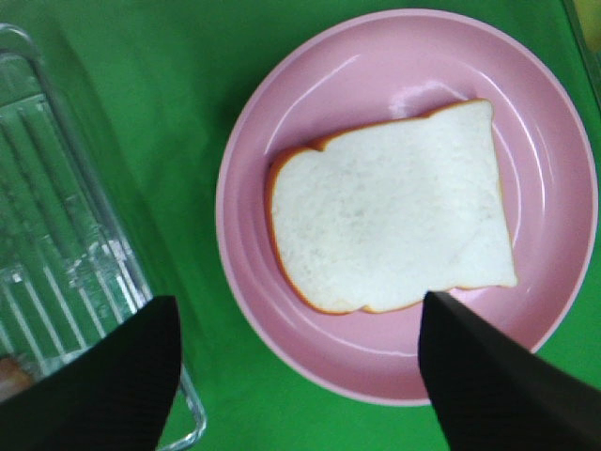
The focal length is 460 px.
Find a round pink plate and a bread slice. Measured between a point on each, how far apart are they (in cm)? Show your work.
Round pink plate: pixel (401, 63), depth ~ 25.4 cm
Bread slice: pixel (385, 210), depth ~ 24.3 cm
Difference across the image ~ 8.1 cm
Depth difference = 25.4 - 24.3 = 1.1 cm
Total distance = sqrt(difference across the image**2 + depth difference**2) = sqrt(8.1**2 + 1.1**2) = 8.2 cm
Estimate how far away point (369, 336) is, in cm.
26.9
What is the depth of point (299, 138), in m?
0.249
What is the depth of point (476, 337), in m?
0.093
